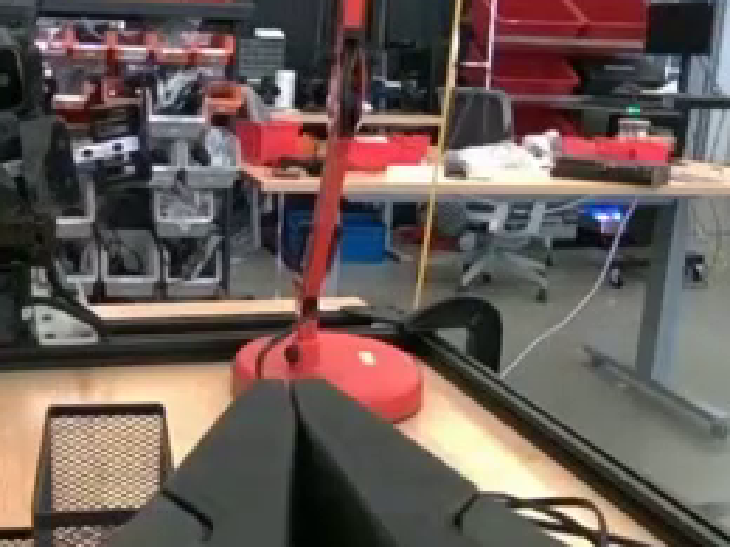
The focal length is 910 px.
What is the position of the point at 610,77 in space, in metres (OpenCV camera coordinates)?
(1.100, -0.912, 4.437)

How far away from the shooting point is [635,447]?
278.8cm

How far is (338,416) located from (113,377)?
2.175ft

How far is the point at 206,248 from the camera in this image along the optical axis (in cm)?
238.1

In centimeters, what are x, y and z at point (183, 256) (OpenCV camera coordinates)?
(-49.1, -4.5, 238.7)

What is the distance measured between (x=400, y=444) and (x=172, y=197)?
2.252 m

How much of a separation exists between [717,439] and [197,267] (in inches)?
64.05

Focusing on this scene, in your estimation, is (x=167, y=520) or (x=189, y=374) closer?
(x=167, y=520)

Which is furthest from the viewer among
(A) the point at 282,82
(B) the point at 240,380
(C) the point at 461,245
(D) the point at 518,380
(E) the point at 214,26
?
(C) the point at 461,245

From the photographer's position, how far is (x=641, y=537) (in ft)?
1.807

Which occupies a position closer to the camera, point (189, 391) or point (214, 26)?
point (189, 391)

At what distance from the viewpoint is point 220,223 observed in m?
2.372

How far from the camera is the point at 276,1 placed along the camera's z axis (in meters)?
3.774

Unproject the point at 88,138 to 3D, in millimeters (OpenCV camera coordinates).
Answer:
(-704, -343, 2212)

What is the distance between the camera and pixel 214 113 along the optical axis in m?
2.309

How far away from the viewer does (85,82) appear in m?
2.220

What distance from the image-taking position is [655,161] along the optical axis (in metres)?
2.802

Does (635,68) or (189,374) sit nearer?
(189,374)

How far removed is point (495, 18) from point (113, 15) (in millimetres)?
2507

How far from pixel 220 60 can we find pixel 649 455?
64.13 inches

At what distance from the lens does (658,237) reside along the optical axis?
316.0 cm

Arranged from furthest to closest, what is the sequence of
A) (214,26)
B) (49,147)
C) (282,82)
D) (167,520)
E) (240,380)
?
1. (282,82)
2. (214,26)
3. (240,380)
4. (49,147)
5. (167,520)

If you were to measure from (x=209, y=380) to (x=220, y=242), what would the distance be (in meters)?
1.684
